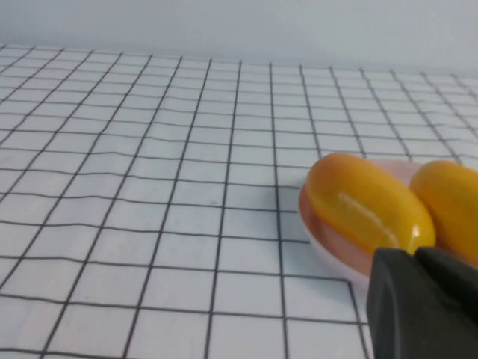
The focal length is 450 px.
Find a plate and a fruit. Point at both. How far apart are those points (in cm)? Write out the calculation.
Plate: pixel (344, 257), depth ≈ 33.7 cm
Fruit: pixel (367, 206), depth ≈ 31.4 cm
Difference in the image plane ≈ 4.1 cm
Depth difference = 33.7 - 31.4 = 2.3 cm
Distance = sqrt(difference in the image plane^2 + depth difference^2) = sqrt(4.1^2 + 2.3^2) = 4.7 cm
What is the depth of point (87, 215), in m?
0.380
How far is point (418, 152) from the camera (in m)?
0.487
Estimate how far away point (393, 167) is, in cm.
42.9
